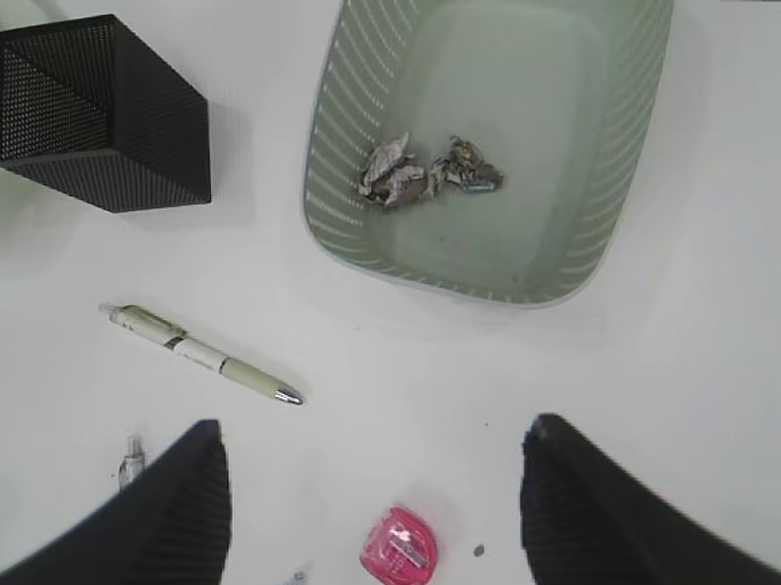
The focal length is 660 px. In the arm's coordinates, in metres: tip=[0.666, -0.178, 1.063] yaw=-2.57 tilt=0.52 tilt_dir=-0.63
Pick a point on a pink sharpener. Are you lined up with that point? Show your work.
Pink sharpener: at (401, 549)
Where the gripper would land: (457, 362)
Gap right in the image ≈ -0.032 m
Gap up in the image ≈ -0.103 m
Image right, in the arm's axes = (cos(yaw), sin(yaw)) = (cos(-2.57), sin(-2.57)) = (-0.841, -0.541)
Image up, in the arm's axes = (-sin(yaw), cos(yaw)) = (0.541, -0.841)
Move = gap right * image right + gap up * image up = -0.032 * (-0.841, -0.541) + (-0.103) * (0.541, -0.841) = (-0.029, 0.104) m
Goal = tip + move = (0.666, -0.178) + (-0.029, 0.104) = (0.637, -0.074) m
Length of the move = sqrt((-0.029)^2 + 0.104^2) = 0.108 m
Lined up (within 0.02 m)? 0.108 >= 0.02, so no
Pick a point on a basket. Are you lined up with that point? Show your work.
Basket: at (350, 162)
Where the gripper would land: (457, 362)
Gap right in the image ≈ -0.059 m
Gap up in the image ≈ 0.117 m
Image right, in the arm's axes = (cos(yaw), sin(yaw)) = (cos(-2.57), sin(-2.57)) = (-0.841, -0.541)
Image up, in the arm's axes = (-sin(yaw), cos(yaw)) = (0.541, -0.841)
Move = gap right * image right + gap up * image up = -0.059 * (-0.841, -0.541) + 0.117 * (0.541, -0.841) = (0.113, -0.066) m
Goal = tip + move = (0.666, -0.178) + (0.113, -0.066) = (0.779, -0.244) m
Length of the move = sqrt(0.113^2 + (-0.066)^2) = 0.131 m
Lined up (within 0.02 m)? 0.131 >= 0.02, so no
